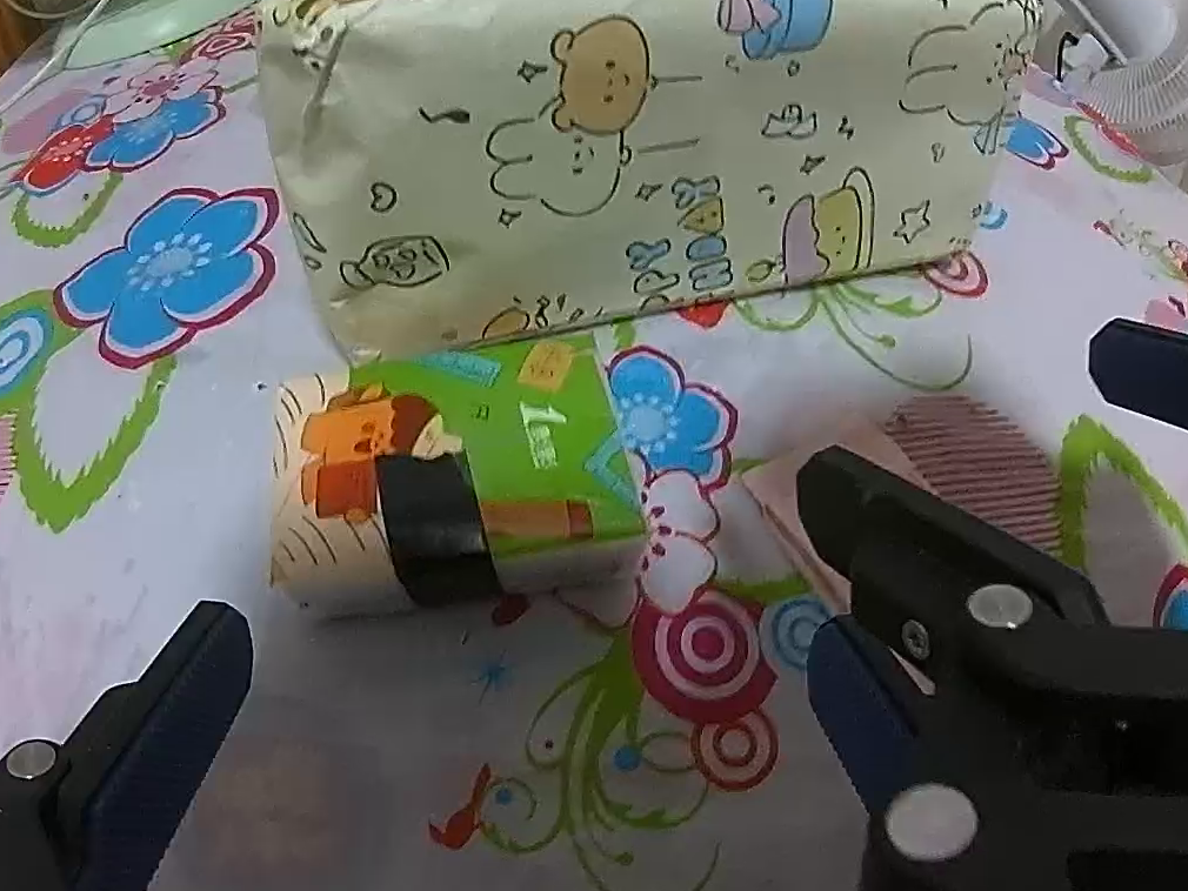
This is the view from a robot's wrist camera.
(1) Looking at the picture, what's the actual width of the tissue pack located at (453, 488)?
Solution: roughly 6.8 centimetres
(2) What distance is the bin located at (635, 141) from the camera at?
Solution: roughly 14.0 centimetres
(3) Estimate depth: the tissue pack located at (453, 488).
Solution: roughly 13.2 centimetres
